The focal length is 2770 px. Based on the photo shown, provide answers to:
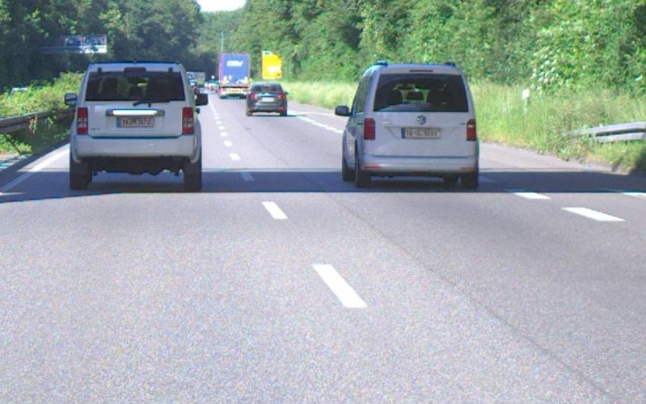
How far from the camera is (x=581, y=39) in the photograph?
3002 inches

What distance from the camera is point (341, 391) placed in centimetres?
1359

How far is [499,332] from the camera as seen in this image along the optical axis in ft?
55.3

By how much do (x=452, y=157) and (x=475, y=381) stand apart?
79.5ft

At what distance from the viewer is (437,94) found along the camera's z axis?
126 feet

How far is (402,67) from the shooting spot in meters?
38.8

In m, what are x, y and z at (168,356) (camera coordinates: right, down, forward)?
(-0.85, 0.85, 15.27)

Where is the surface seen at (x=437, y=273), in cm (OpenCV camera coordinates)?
(89, 55, 2174)

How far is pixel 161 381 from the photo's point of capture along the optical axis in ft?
45.9

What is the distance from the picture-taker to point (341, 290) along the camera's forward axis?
20.1 meters

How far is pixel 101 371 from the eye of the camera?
14.3 m

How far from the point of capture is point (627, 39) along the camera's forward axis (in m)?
70.4

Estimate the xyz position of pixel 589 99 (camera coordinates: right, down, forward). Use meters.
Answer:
(6.14, -2.35, 64.45)
